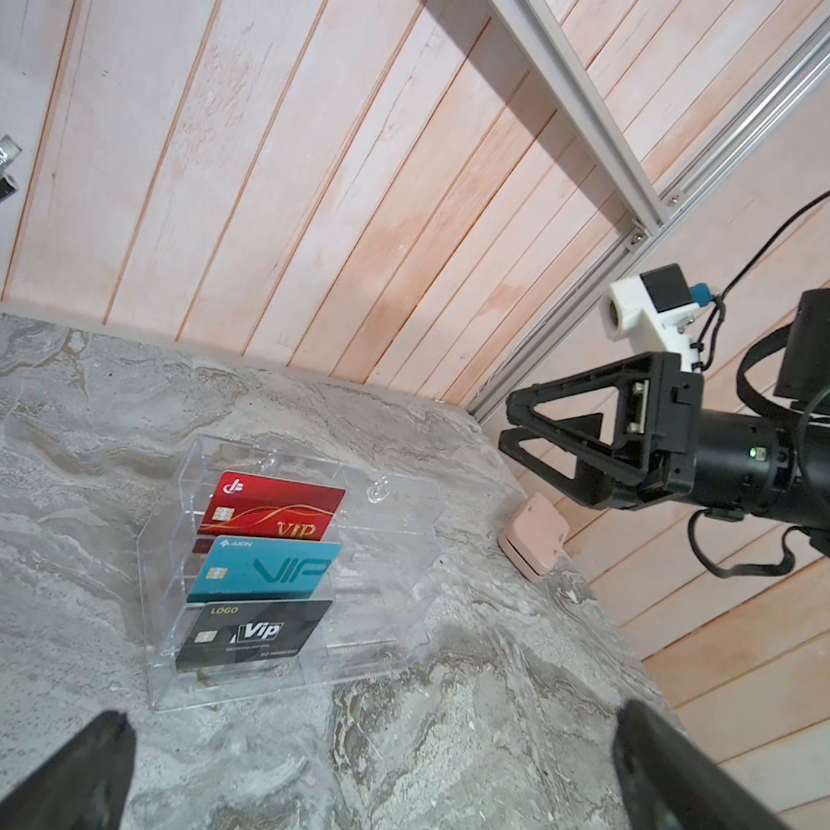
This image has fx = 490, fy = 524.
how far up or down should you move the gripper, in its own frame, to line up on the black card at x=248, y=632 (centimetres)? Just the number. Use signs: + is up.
-12.9

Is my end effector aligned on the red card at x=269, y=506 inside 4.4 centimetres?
no

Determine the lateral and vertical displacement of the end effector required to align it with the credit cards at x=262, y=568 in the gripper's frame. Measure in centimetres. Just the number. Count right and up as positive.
(-6.4, -10.0)

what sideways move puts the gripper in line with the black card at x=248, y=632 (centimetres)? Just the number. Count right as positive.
-7.2

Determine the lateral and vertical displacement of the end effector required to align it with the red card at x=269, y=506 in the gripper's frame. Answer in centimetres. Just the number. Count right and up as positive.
(-6.0, -7.0)

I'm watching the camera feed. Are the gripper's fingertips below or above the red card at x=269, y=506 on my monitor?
below

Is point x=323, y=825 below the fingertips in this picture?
yes

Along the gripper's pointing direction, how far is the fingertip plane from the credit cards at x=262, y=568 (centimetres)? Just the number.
16.3

